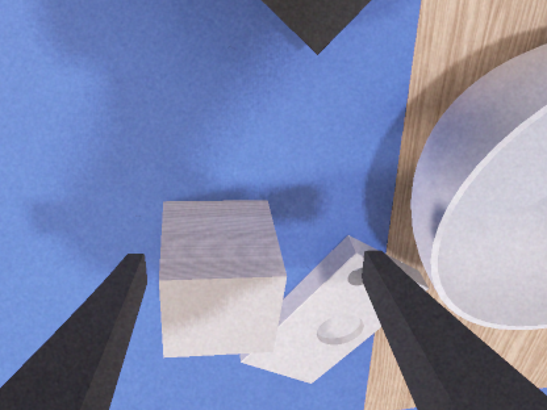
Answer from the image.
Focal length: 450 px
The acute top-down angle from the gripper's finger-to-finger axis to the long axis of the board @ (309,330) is 55 degrees.
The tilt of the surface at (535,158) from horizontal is 0 degrees.
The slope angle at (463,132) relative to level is 80 degrees.
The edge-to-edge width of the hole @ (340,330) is 0.030 meters.
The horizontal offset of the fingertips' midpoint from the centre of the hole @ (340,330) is 0.135 meters.
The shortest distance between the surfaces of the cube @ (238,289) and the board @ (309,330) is 0.027 meters.
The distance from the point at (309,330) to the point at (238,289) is 0.106 meters.
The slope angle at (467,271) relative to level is 71 degrees.
